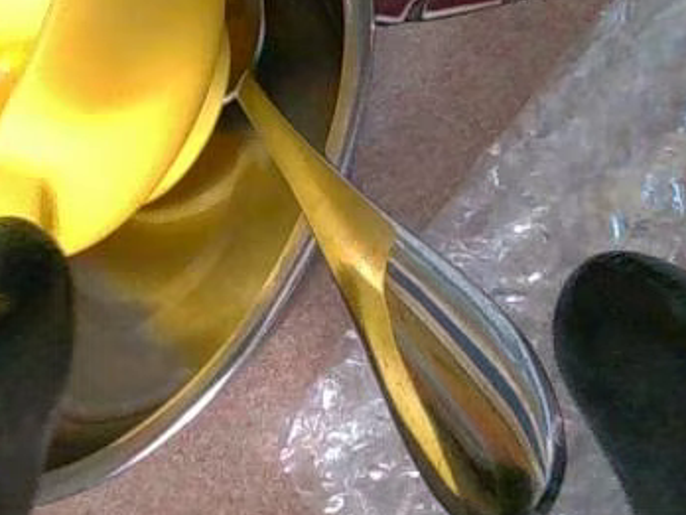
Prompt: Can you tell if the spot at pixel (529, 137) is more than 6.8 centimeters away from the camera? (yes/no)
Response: Yes.

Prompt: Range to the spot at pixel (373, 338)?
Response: The camera is 10.5 centimeters from the spot at pixel (373, 338).

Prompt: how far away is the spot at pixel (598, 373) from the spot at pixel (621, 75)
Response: Roughly 5.4 centimeters in a straight line.

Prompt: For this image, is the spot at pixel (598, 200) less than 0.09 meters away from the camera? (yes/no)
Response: No.

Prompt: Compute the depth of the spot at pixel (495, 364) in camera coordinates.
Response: Depth: 9.2 centimeters.

